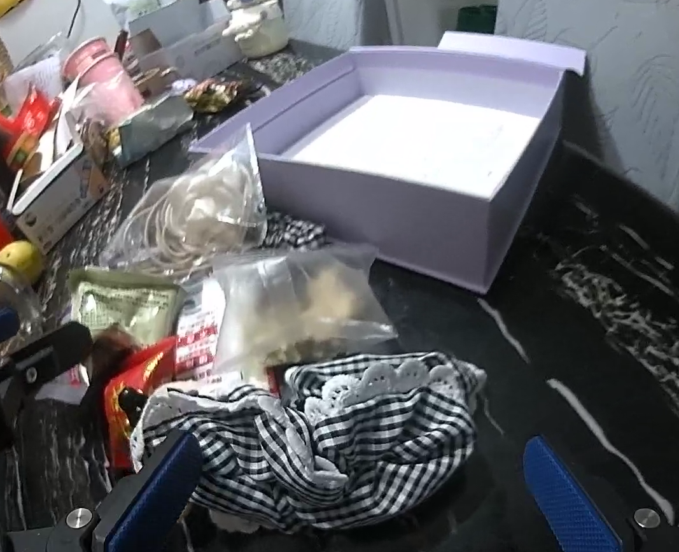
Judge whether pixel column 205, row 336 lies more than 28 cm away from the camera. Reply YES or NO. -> NO
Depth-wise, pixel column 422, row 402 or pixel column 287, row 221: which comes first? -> pixel column 422, row 402
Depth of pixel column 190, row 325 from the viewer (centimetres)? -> 21.3 cm
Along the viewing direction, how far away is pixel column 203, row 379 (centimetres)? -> 18.6 cm
